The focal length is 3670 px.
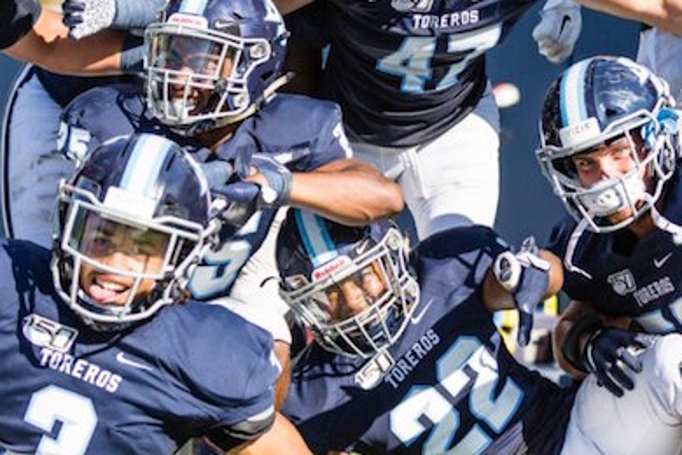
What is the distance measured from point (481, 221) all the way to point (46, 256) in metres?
3.06

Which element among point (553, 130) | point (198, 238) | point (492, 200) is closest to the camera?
point (198, 238)

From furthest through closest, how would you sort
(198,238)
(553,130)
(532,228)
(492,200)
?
1. (532,228)
2. (492,200)
3. (553,130)
4. (198,238)

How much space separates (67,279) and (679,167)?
2326 mm

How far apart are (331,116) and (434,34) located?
0.47 meters

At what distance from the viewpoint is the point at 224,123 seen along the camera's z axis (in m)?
9.09

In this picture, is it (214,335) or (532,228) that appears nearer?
(214,335)

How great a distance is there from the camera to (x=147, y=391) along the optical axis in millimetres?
7425

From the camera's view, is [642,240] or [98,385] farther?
[642,240]

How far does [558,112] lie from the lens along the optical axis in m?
8.88

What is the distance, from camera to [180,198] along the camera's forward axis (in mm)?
7278

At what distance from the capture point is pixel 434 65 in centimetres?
1016

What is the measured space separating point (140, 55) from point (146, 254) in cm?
265

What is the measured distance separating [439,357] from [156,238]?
2.18m

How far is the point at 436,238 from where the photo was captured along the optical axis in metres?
9.82

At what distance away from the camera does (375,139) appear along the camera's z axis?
10497mm

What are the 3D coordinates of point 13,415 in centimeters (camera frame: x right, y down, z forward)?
(-66, 38, 735)

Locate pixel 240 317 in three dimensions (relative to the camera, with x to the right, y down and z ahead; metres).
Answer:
(-0.21, 0.19, 7.79)

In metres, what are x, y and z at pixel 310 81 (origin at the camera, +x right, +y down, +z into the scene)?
(-0.09, -0.43, 10.75)

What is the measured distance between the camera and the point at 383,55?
1005cm

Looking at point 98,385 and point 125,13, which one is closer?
point 98,385

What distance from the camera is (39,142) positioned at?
10.9m

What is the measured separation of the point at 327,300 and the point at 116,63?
1.44 m
